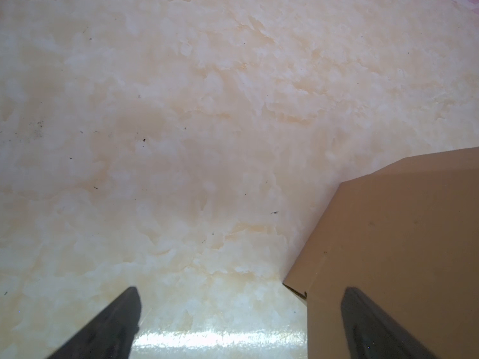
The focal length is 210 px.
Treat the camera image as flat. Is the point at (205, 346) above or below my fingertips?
In the camera image, the point at (205, 346) is below the fingertips.
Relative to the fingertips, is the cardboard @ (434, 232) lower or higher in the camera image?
The cardboard @ (434, 232) is higher in the camera image.
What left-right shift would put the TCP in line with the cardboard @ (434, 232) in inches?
The side offset from the fingertips to the cardboard works out to 5.2 inches to the right.
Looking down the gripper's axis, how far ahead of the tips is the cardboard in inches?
Moving straight along its axis, the tool tip reaches the level of the cardboard after 1.9 inches.
